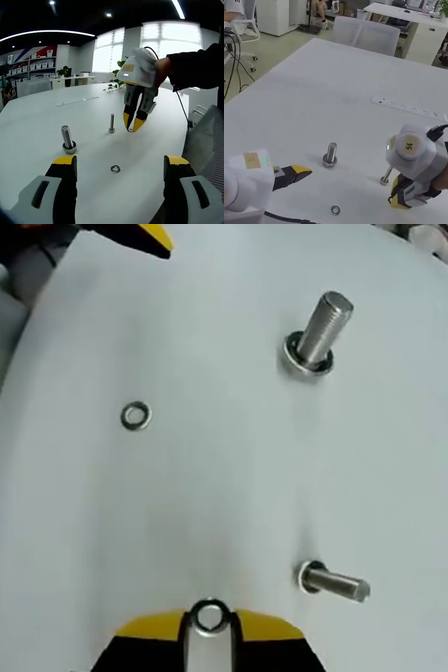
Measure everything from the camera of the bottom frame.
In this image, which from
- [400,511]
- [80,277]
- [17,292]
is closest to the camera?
[400,511]

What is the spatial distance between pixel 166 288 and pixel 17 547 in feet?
0.75

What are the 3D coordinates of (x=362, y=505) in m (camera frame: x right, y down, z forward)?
(0.091, 0.034, 0.165)

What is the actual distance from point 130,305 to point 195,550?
19.3cm

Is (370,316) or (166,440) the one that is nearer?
(166,440)

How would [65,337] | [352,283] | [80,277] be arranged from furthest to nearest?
[352,283] → [80,277] → [65,337]

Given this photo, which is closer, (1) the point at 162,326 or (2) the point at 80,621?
(2) the point at 80,621

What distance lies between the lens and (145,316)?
0.20m

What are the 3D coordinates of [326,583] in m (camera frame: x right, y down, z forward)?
(0.051, 0.063, 0.118)

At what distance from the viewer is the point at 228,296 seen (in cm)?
21.1

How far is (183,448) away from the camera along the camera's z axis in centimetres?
16.5

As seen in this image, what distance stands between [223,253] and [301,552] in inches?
10.72

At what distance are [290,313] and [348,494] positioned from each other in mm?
149

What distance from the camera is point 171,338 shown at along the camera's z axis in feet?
0.63

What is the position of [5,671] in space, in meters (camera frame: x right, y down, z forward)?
(-0.153, 0.152, 0.103)

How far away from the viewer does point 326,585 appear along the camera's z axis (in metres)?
0.12

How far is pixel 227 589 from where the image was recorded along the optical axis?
5.58 inches

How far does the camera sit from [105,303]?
202 millimetres

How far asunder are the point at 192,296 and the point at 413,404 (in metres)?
0.20

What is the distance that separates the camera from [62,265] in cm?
22.4

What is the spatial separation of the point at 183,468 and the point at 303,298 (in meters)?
0.18

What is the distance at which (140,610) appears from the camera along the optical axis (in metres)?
0.13
